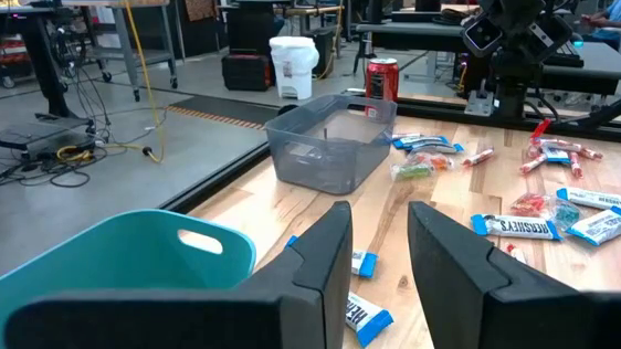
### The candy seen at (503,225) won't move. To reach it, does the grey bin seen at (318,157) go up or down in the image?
Down.

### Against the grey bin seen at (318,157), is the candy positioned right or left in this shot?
Right.

